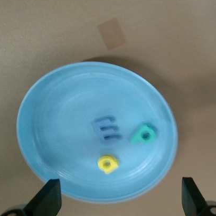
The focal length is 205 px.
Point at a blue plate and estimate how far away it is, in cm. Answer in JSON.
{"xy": [49, 134], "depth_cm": 27.1}
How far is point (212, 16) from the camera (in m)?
0.23
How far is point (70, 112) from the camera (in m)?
0.26
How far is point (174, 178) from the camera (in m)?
0.30
